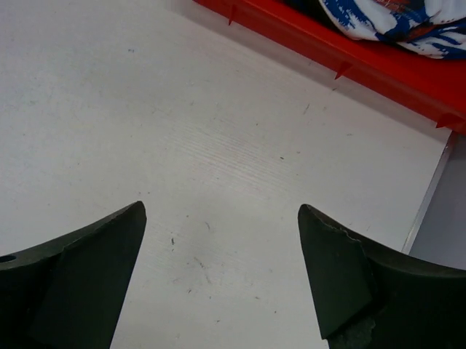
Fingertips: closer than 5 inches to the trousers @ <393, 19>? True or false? False.
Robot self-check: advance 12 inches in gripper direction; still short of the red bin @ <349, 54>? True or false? False.
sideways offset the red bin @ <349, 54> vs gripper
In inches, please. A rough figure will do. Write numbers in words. Right by five inches.
